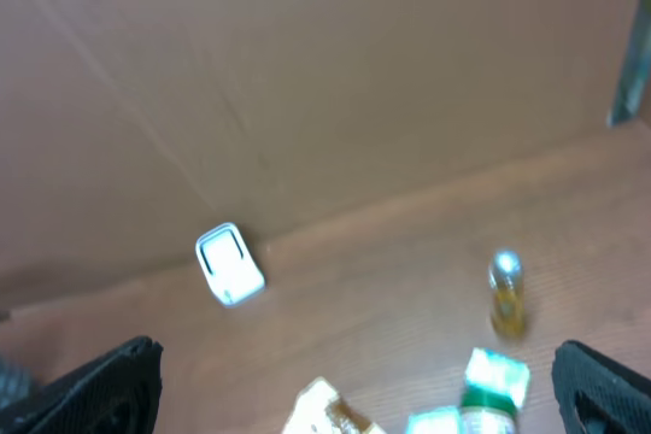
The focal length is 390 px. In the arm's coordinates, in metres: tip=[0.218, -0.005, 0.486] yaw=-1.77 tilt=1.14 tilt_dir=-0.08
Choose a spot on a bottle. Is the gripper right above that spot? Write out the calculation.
Bottle: at (505, 271)
Spot straight below the gripper: below the picture
Error right in the picture ≈ 0.082 m
Error up in the picture ≈ 0.221 m
Picture right, in the arm's axes = (cos(yaw), sin(yaw)) = (cos(-1.77), sin(-1.77)) = (-0.198, -0.980)
Picture up, in the arm's axes = (-sin(yaw), cos(yaw)) = (0.980, -0.198)
Move = error right × picture right + error up × picture up = 0.082 × (-0.198, -0.980) + 0.221 × (0.980, -0.198) = (0.200, -0.124) m
Goal = tip + move = (0.218, -0.005) + (0.200, -0.124) = (0.418, -0.129) m
Length of the move = √(0.200² + (-0.124)²) = 0.235 m
Lined up (within 0.02 m)? 0.235 ≥ 0.02, so no
